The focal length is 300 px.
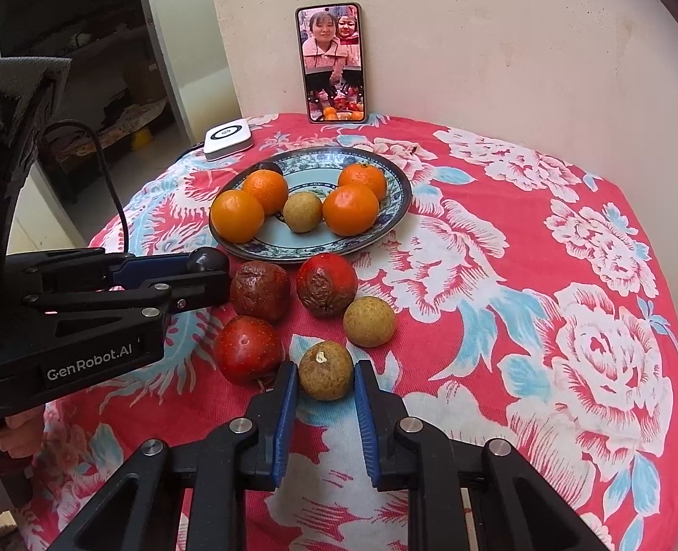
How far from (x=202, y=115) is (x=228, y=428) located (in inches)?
63.46

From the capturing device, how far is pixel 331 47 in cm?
27.1

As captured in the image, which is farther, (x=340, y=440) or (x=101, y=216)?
(x=101, y=216)

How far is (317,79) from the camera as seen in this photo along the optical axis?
0.993ft

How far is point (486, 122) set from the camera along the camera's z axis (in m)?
0.286

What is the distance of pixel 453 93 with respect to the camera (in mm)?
278

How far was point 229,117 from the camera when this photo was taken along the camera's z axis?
1.390 m

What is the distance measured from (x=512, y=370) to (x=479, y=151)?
0.799 ft

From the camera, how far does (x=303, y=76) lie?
30.3cm

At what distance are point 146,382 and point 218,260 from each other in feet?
0.268

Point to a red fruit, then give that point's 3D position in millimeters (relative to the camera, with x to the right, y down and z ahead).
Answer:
(247,350), at (-37, 30, 113)

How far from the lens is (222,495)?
1.87 inches

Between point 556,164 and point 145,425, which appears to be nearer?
point 145,425

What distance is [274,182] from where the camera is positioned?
193 mm

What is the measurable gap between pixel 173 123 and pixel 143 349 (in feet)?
10.641

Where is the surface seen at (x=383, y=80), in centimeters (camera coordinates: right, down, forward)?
(5.6, -23.7, 29.9)

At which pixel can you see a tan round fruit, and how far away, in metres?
(325, 370), 0.111 metres

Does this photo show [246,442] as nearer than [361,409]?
Yes

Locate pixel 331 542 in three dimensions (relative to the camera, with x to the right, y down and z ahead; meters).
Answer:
(-0.002, 0.103, 0.080)
